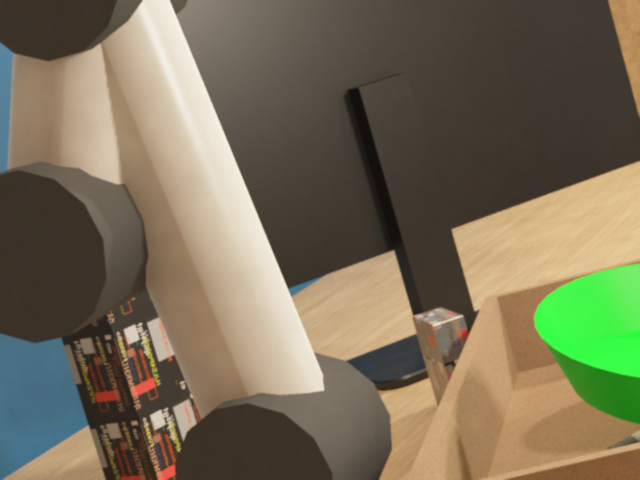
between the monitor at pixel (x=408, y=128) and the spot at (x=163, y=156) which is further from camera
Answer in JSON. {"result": "monitor at pixel (x=408, y=128)"}
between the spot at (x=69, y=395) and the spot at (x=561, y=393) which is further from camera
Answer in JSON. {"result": "spot at (x=69, y=395)"}
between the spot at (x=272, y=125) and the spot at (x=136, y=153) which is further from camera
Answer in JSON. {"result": "spot at (x=272, y=125)"}
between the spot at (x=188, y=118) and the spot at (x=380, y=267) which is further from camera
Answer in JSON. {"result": "spot at (x=380, y=267)"}
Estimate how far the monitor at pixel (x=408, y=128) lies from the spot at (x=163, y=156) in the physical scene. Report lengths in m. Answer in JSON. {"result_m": 0.70}
